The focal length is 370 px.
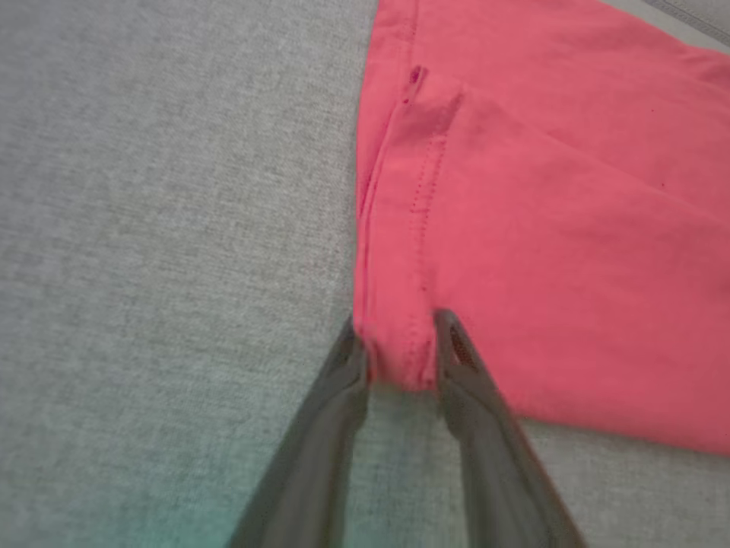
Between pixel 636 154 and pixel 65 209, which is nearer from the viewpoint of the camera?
pixel 65 209

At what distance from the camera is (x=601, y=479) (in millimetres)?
101

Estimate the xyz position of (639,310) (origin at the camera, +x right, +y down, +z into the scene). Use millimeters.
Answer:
(94, 13, 118)

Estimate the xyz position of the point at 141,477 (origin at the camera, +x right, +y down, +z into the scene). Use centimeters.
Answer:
(-5.0, 4.6, 8.5)

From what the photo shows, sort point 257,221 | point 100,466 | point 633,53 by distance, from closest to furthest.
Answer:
point 100,466
point 257,221
point 633,53

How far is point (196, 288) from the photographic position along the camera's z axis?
3.96 inches

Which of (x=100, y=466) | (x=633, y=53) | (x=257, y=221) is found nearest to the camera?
(x=100, y=466)

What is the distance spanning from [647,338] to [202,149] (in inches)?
6.06

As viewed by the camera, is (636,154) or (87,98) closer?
(87,98)

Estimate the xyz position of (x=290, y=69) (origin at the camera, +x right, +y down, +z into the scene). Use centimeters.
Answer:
(-2.6, -7.0, 13.4)

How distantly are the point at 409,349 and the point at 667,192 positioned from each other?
5.28 inches

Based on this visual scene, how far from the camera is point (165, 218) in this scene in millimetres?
106

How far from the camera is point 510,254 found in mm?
117

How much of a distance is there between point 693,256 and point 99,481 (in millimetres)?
195

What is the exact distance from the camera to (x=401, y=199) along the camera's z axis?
118 mm

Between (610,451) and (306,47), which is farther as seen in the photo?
(306,47)

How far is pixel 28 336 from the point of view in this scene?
9.1cm

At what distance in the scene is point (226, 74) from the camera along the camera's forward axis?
128mm

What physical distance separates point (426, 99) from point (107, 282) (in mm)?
110

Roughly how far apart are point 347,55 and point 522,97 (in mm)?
72

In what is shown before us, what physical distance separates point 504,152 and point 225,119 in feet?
0.308

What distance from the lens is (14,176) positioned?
10.4 cm

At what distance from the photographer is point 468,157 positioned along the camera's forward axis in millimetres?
129
